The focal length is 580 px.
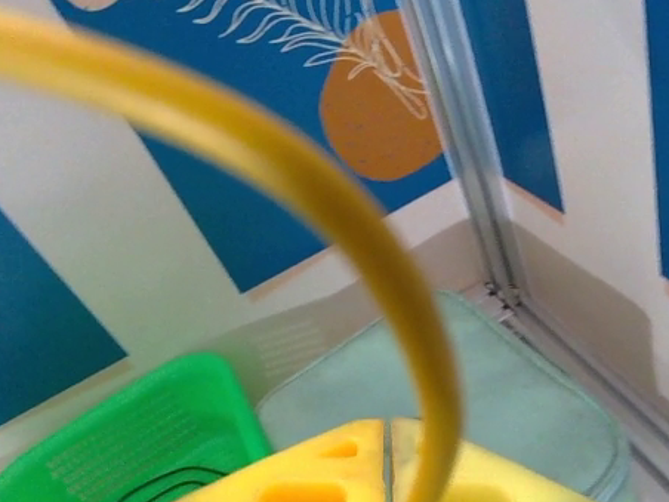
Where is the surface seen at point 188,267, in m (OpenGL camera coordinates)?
(-0.138, -0.015, -0.567)

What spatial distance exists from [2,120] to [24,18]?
8.0cm

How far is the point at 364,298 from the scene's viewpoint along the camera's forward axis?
0.65 m

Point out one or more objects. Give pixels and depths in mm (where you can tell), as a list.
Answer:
- yellow cable (418,347)
- pale-green tray (517,406): 416 mm
- green basket (58,495): 590 mm

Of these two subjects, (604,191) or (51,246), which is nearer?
(604,191)

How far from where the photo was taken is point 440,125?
0.58 meters

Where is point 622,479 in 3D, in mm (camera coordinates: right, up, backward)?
(180, -143, -350)

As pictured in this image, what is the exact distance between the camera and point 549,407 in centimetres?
40.2

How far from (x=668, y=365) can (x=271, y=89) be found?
1.342ft

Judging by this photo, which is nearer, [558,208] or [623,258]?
[623,258]

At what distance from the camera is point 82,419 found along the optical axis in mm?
588

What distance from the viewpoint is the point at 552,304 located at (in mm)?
623

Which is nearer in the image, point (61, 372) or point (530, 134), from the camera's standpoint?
point (530, 134)

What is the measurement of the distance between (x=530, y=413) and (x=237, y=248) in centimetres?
31.0

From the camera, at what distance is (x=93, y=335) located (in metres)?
0.57

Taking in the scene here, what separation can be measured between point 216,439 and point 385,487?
587mm

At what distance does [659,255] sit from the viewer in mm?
398

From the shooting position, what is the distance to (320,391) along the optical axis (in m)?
0.50
